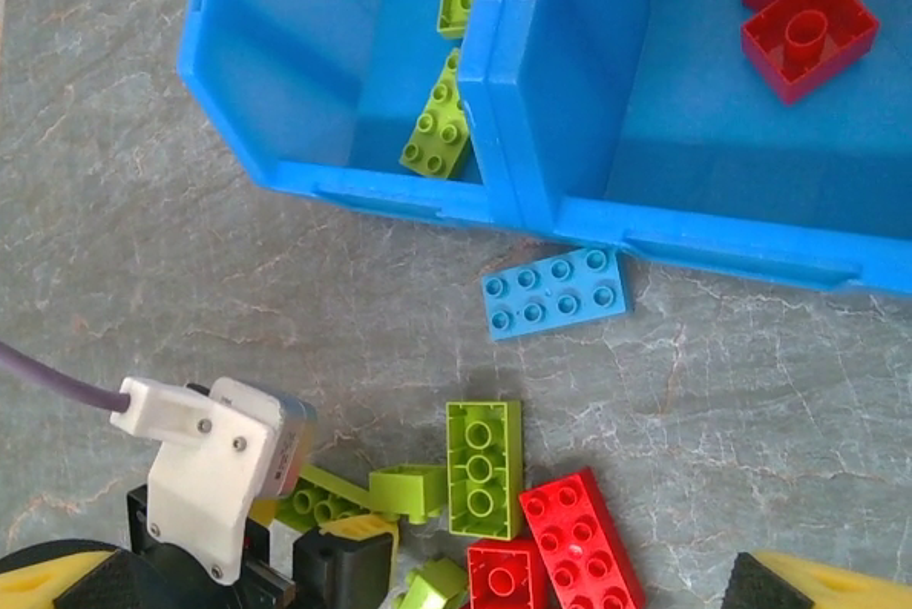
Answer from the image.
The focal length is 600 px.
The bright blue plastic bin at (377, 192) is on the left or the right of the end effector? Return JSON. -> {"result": "left"}
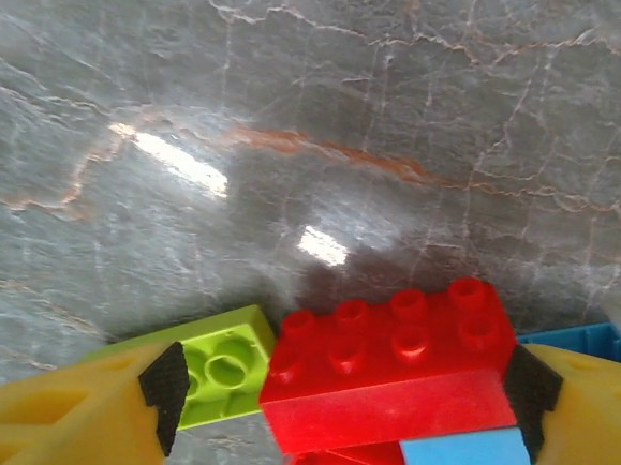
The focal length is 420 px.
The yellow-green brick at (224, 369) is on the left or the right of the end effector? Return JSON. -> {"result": "left"}
